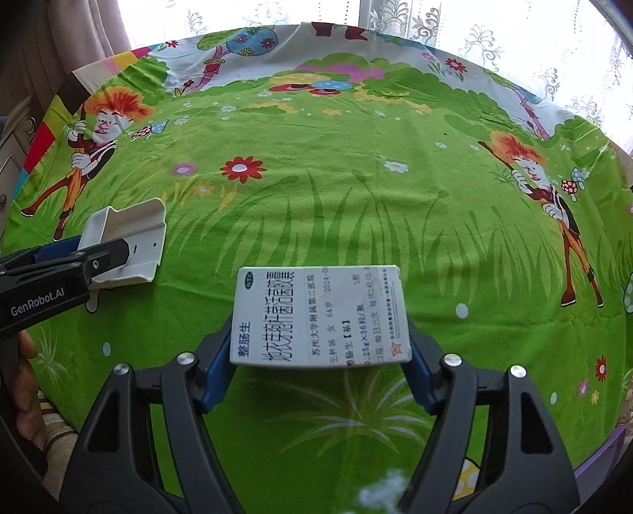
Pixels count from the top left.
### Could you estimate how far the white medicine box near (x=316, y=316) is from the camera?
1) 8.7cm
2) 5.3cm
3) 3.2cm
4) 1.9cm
1

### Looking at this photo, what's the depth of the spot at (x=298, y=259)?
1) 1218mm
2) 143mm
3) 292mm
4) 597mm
2

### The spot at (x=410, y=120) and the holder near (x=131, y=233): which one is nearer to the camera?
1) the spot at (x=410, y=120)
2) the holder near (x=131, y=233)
2

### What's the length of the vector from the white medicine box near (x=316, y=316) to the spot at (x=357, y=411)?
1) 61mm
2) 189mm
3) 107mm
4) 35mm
1

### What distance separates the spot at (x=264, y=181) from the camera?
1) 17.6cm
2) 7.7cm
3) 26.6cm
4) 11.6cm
1

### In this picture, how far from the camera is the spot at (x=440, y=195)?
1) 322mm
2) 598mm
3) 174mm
3

